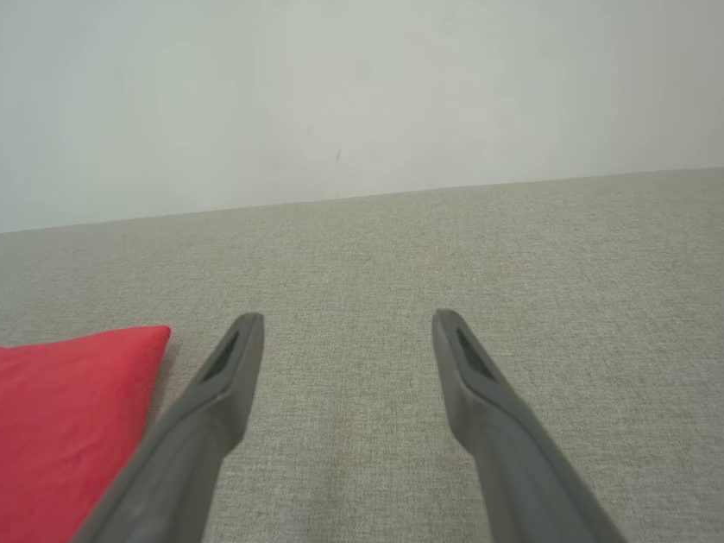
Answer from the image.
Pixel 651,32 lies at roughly 482 millimetres from the camera.
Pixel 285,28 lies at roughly 526 millimetres from the camera.
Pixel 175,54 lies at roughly 552 millimetres from the camera.
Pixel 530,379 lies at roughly 190 millimetres from the camera.
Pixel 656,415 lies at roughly 167 millimetres from the camera.
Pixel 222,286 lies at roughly 294 millimetres from the camera.
